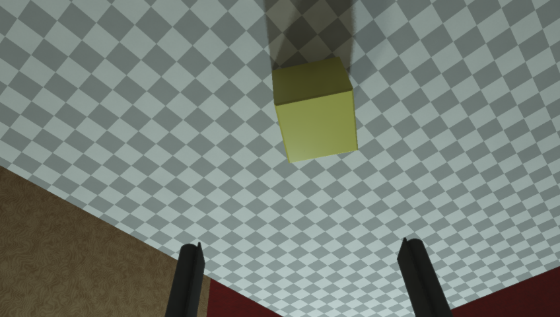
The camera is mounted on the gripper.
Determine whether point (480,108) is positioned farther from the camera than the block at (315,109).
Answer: Yes
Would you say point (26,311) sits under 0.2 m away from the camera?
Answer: No
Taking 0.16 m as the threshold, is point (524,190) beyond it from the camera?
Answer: Yes
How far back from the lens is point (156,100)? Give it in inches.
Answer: 9.0 in
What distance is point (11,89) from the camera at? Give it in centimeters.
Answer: 21.8 cm
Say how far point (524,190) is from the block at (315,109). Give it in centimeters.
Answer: 21.8 cm
